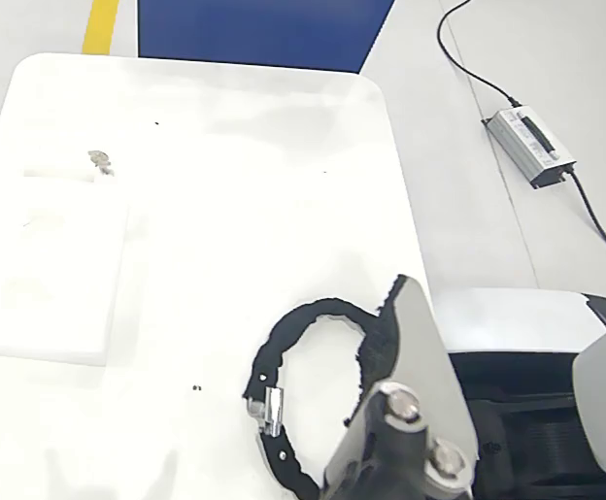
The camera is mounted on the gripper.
Depth-wise, the spot at pixel (x=508, y=166) exceeds the tray at (x=32, y=299) by 1.310 m.
Between the lock at (x=273, y=412) and the spot at pixel (x=108, y=173), the lens is nearest to the lock at (x=273, y=412).
When the power adapter at (x=531, y=148) and the key at (x=97, y=160) are compared by camera distance, the farther is the power adapter.
Along the camera's viewing axis, the spot at pixel (x=150, y=179) is 0.620 m out.
The actual distance between the lock at (x=273, y=412) and the power adapter at (x=531, y=148) is close to 1.526 m.
Taking depth into account, the key at (x=97, y=160) and the tray at (x=32, y=299) are 0.209 m apart.
From where the picture was taken, the spot at pixel (x=343, y=305) is about 0.579 m away.
